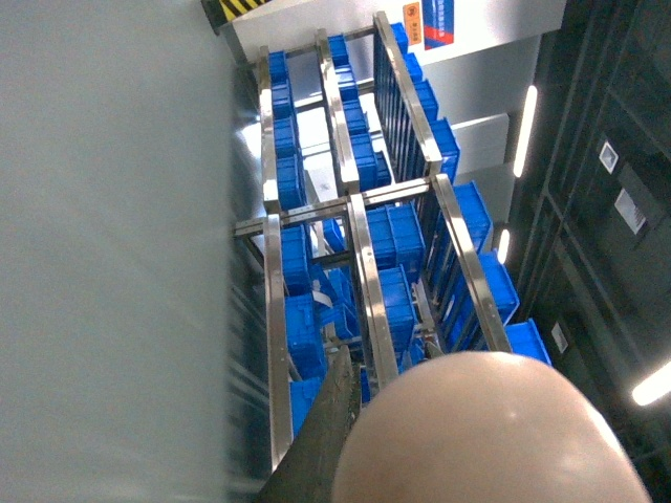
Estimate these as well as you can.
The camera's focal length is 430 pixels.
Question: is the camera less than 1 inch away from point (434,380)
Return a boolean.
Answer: False

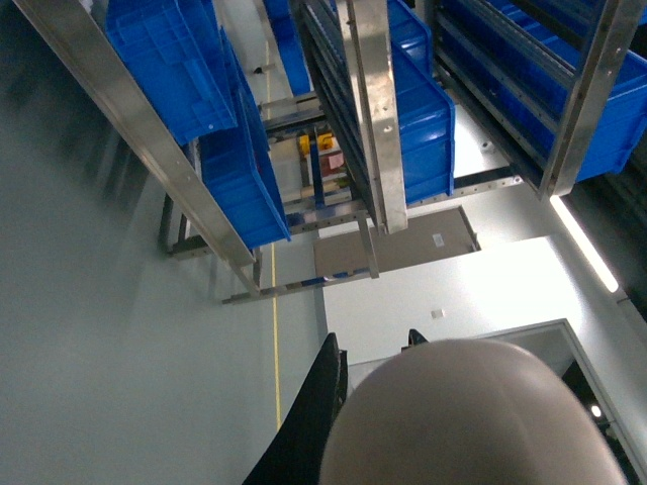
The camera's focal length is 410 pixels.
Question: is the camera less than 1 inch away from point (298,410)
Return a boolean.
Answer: False

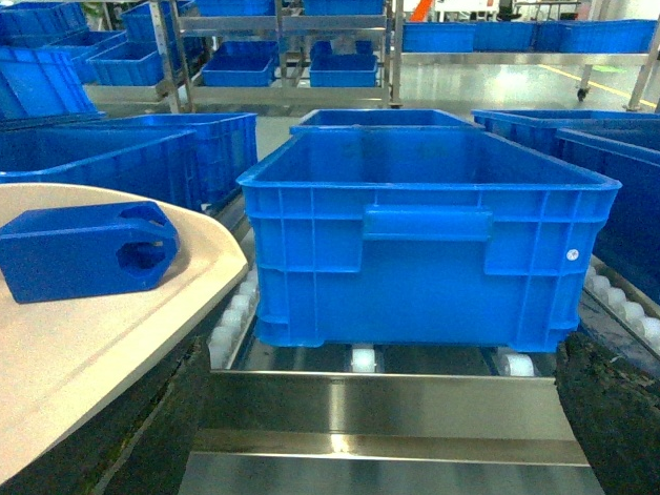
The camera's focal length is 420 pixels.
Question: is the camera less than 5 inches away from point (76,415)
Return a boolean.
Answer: False

